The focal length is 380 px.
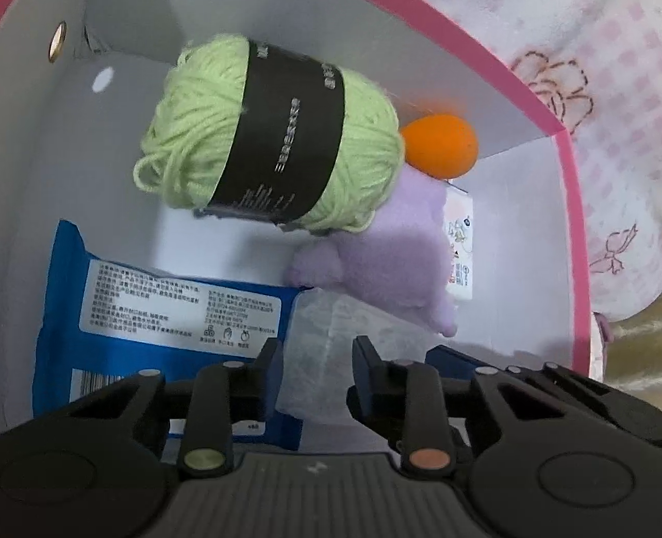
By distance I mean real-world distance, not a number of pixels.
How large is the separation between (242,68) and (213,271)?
0.09m

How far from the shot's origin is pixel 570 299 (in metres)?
0.20

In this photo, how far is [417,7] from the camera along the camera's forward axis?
137 millimetres

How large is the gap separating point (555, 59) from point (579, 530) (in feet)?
0.84

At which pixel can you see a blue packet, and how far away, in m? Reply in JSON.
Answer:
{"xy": [130, 301], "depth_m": 0.131}

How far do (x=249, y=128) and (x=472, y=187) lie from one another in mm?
201

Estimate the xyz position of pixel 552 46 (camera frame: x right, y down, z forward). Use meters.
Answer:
(0.142, -0.138, 0.183)

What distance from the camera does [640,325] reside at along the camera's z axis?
2.173 ft

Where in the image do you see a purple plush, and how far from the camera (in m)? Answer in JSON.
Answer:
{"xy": [383, 270], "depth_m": 0.198}

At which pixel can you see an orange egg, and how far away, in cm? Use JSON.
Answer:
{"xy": [440, 146], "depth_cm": 21.1}

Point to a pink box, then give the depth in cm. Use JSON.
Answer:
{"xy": [574, 229], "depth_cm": 20.4}

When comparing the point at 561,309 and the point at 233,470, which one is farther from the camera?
the point at 561,309

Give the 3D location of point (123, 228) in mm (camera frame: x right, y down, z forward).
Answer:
(-93, -18, 155)

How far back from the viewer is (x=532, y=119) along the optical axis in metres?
0.21

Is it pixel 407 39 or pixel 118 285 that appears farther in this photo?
pixel 407 39

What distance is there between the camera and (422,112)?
20.9 cm

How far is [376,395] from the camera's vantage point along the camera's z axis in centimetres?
10.2

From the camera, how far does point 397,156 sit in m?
0.17

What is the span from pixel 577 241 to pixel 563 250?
11mm

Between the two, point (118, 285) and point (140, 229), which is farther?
point (140, 229)

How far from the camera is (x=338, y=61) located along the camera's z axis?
0.17 meters
